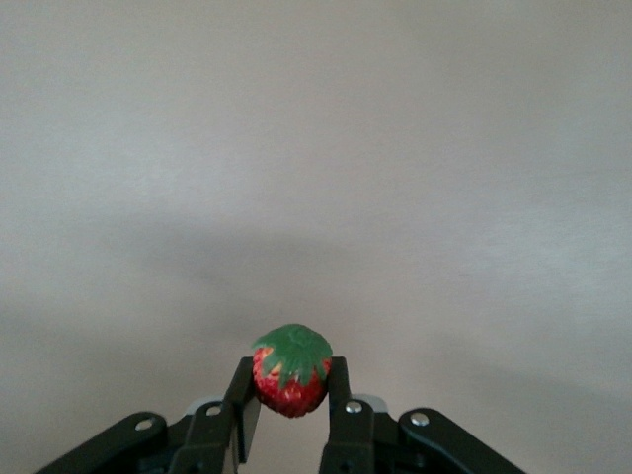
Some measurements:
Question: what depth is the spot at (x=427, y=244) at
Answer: 0.28 m

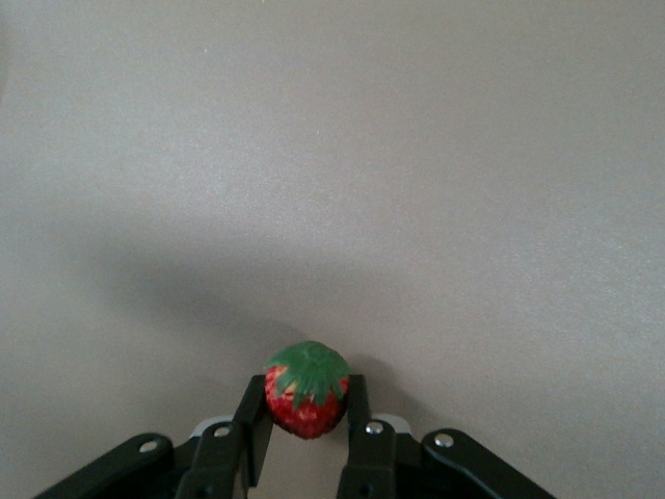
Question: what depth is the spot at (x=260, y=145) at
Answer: 0.20 m

